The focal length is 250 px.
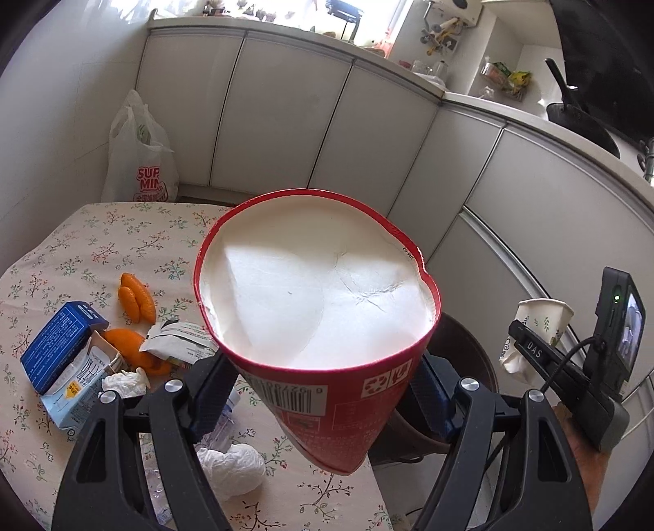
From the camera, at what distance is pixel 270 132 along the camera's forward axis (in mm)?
828

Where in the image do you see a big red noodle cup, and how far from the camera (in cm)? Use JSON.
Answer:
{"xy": [319, 294], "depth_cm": 8.8}

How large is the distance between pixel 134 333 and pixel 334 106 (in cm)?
92.7

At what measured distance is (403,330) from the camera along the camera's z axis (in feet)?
0.26

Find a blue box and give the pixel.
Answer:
(57, 343)

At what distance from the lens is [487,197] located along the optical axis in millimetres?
604

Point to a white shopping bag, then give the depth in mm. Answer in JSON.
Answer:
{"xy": [139, 159], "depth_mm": 608}

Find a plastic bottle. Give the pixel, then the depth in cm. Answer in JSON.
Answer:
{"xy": [223, 425], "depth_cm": 20.7}

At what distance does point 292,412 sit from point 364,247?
2.79 inches

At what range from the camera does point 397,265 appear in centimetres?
10.1

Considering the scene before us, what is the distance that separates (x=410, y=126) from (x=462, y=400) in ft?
3.52

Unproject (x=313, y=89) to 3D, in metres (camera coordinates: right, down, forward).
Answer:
(-0.033, -0.655, 0.739)

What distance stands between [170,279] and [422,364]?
0.35 m

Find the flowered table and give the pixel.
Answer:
[82, 245]

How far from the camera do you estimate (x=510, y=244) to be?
520mm

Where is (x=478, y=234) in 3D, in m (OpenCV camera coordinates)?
(0.457, -0.106, 0.630)

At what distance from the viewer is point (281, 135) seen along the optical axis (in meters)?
0.84

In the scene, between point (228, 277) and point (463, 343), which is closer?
point (228, 277)

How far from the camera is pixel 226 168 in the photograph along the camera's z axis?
0.89 meters

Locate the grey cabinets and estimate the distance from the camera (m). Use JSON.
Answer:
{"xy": [286, 119], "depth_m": 0.803}

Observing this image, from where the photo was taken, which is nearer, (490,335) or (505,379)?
(505,379)

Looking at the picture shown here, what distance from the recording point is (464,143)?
27.15 inches

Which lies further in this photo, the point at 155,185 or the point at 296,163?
the point at 296,163
